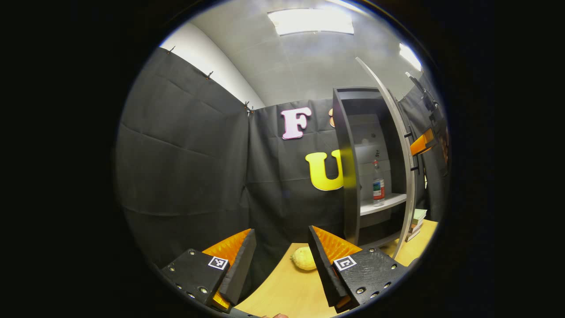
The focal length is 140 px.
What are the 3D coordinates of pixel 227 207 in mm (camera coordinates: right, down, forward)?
(-414, 408, 977)

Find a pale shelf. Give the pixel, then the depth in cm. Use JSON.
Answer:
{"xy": [382, 204], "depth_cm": 47.8}

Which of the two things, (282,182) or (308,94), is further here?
(308,94)

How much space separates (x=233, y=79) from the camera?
6.370 ft

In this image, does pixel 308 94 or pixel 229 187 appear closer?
pixel 229 187

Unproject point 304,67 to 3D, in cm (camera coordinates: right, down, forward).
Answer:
(44.5, -200.4, 205.6)

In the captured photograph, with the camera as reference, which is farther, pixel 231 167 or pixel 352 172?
pixel 231 167

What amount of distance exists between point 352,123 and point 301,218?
33.22 inches

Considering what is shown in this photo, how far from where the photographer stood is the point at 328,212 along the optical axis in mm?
902

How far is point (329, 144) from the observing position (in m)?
1.053

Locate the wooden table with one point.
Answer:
(287, 296)

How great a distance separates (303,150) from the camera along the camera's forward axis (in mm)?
1103

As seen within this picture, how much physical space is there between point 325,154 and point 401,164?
0.564 meters

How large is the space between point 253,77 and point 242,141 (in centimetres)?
205.8

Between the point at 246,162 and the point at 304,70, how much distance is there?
2307 millimetres

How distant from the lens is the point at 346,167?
0.687 metres

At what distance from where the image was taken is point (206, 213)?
81.6 cm

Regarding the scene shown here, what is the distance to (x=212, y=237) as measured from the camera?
0.777 meters

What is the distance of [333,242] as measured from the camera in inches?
4.26
